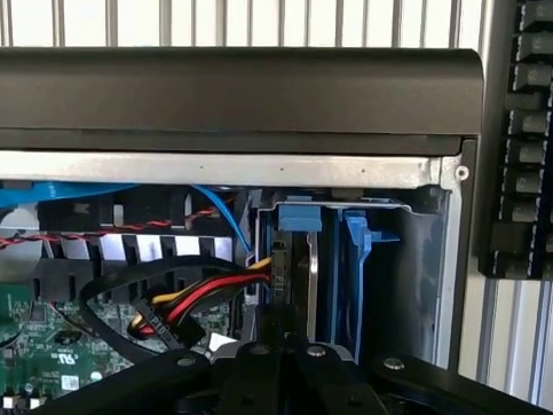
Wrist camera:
Question: By what amount is the point at x=0, y=361 deeper than the point at x=191, y=166? Roughly is fine.
Answer: approximately 7 in

Question: whats closer to the camera the point at x=316, y=351 or the point at x=320, y=206
Answer: the point at x=316, y=351

Question: Report the point-to-point distance between the point at x=0, y=361 and the point at x=390, y=203. Roughly is fine.
Answer: approximately 13 in

Question: What's the distance to the point at x=200, y=60 from the camera position? Roughly is fine.
Answer: approximately 6 in

